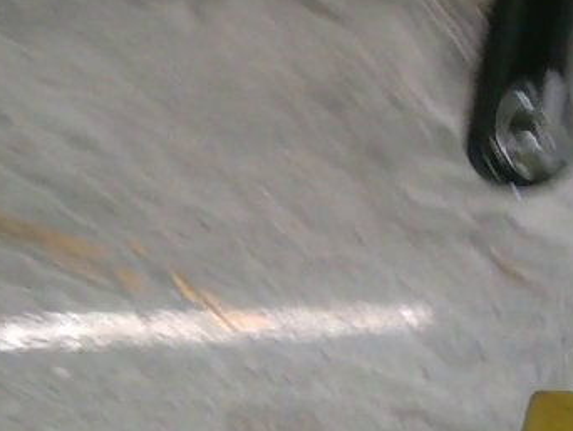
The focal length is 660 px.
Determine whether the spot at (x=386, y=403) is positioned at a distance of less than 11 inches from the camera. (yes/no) yes
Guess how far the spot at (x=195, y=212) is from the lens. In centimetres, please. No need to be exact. 18 centimetres
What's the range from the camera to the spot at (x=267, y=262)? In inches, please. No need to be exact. 8 inches
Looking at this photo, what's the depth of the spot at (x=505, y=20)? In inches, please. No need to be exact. 7 inches
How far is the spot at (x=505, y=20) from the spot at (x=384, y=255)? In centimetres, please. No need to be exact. 7 centimetres
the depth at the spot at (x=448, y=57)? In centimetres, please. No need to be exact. 19 centimetres
